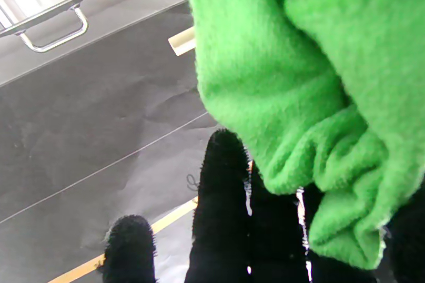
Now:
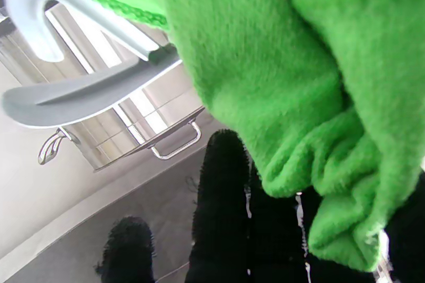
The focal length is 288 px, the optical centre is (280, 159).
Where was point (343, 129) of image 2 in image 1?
moved
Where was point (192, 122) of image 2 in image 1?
[75, 10]
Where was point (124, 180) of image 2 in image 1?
out of view
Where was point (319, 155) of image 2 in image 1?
moved
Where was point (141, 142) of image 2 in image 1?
[5, 26]
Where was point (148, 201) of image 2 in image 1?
[16, 103]
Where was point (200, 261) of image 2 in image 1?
on the gripper
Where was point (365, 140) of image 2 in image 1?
moved
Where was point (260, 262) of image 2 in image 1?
on the gripper
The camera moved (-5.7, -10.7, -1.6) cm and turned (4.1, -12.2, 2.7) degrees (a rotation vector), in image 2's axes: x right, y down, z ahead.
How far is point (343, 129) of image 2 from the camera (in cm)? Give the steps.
Same point in image 1: it moved, so can't triangulate
Depth ≈ 7.3 cm
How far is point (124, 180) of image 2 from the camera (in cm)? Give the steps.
Same point in image 1: out of view, so can't triangulate
Depth ≈ 49.3 cm
